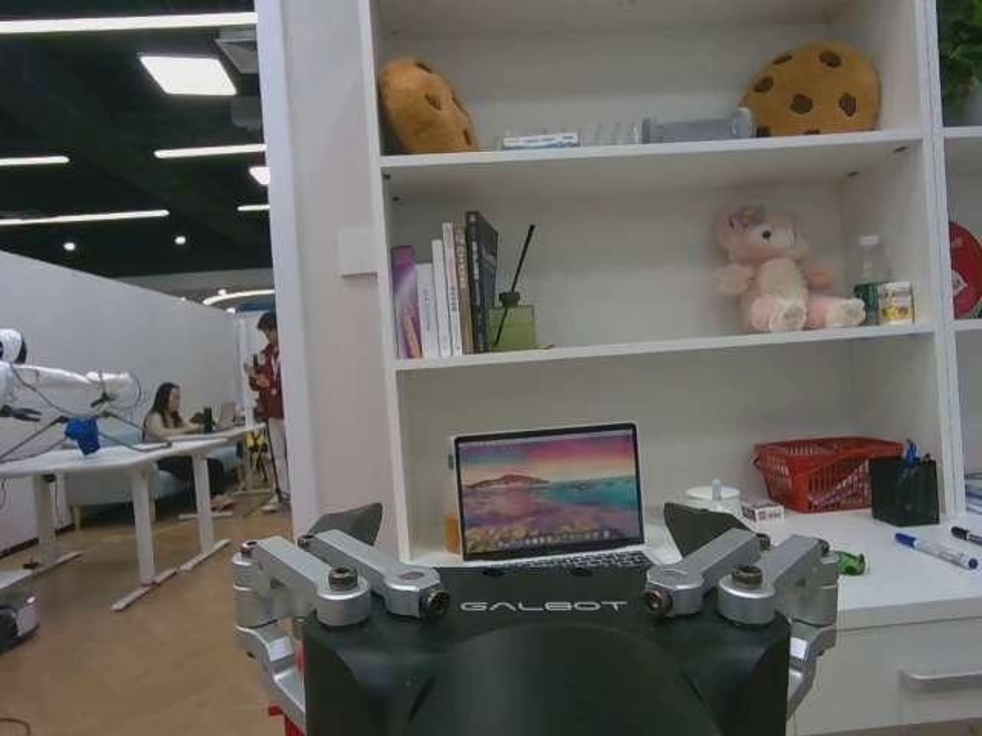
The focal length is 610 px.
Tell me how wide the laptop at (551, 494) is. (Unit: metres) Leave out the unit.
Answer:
0.200
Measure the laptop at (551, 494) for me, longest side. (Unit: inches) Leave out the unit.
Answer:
11.7
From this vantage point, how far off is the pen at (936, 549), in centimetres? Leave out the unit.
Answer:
86.8
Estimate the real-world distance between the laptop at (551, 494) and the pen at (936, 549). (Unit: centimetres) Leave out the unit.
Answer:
56.3
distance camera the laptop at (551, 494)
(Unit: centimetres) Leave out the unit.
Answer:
97.5
